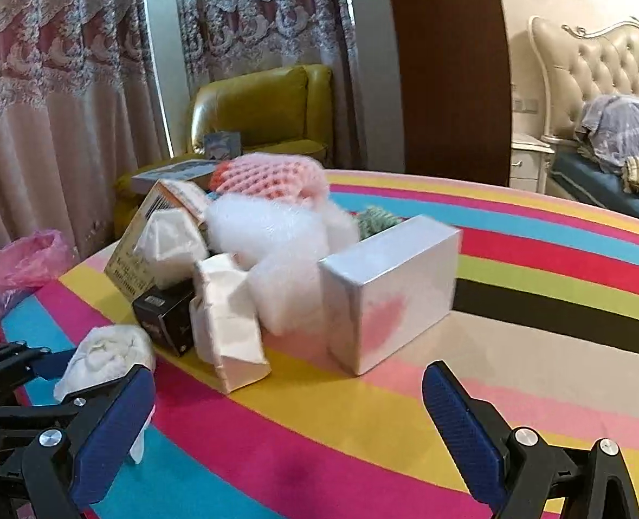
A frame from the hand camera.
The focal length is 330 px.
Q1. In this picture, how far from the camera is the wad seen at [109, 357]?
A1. approx. 16.5 cm

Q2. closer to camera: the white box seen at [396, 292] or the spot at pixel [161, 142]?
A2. the white box seen at [396, 292]

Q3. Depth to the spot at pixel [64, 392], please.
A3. approx. 13.6 cm

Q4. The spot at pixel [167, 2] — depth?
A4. approx. 144.9 cm

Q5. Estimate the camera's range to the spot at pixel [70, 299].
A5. approx. 30.4 cm

